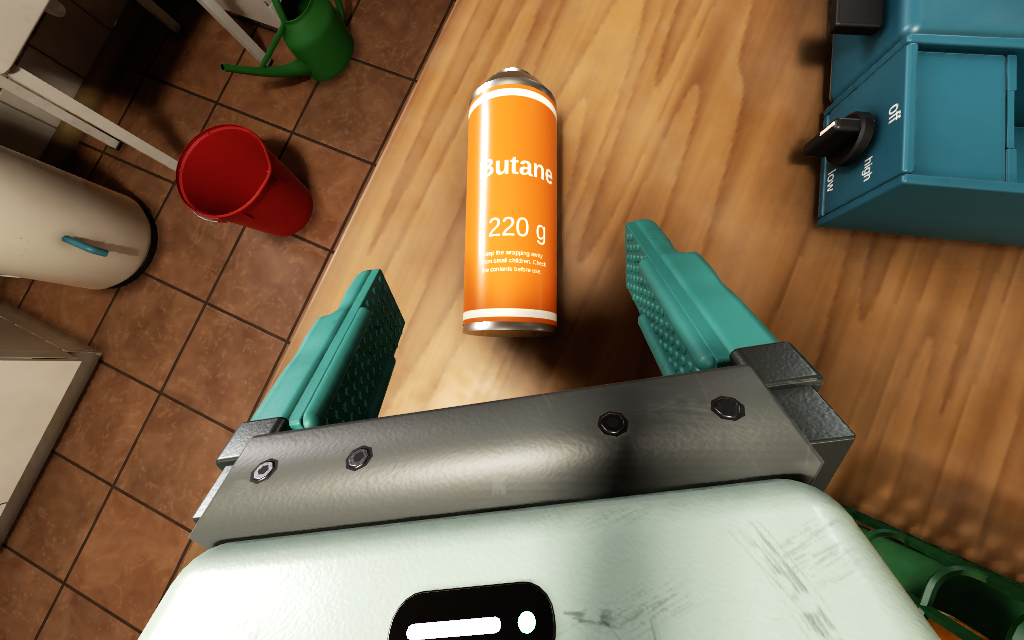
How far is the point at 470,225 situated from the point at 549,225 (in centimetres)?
5.2

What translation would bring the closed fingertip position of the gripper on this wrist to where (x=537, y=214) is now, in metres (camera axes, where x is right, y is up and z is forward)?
(0.019, 0.049, 0.086)

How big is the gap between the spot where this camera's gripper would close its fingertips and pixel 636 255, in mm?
51

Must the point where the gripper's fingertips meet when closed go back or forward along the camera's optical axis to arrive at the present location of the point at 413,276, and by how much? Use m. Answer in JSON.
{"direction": "forward", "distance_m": 0.148}

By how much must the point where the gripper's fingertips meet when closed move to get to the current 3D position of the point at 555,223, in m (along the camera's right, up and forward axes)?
(0.032, 0.048, 0.103)

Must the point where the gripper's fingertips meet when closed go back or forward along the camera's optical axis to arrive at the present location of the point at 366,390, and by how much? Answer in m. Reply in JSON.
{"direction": "back", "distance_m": 0.031}

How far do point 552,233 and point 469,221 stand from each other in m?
0.056

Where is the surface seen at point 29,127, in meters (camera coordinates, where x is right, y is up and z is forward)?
(-1.660, 0.662, 1.297)

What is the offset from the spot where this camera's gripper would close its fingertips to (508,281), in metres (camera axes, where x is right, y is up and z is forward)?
(0.000, 0.006, 0.076)

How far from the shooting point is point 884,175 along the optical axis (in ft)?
0.709

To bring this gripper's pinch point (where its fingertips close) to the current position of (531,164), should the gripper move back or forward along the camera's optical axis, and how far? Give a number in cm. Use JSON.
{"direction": "forward", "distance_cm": 8.8}

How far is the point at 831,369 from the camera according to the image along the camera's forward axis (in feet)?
0.869

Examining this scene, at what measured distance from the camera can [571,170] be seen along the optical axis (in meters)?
0.299

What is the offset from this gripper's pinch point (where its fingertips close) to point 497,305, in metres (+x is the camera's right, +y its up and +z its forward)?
(-0.006, -0.009, 0.076)

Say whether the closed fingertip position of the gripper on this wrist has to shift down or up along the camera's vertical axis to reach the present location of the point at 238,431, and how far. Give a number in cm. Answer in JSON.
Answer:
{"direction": "down", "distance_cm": 4.4}

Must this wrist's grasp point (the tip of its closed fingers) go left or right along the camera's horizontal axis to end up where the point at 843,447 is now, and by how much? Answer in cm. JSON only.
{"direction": "right", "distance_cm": 5.8}

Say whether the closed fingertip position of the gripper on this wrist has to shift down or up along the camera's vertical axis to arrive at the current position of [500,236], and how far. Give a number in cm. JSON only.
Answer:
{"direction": "up", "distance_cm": 3.4}

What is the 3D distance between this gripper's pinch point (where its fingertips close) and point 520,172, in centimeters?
11.4

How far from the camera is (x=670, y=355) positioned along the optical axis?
0.109m

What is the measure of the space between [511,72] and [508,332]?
0.174 meters
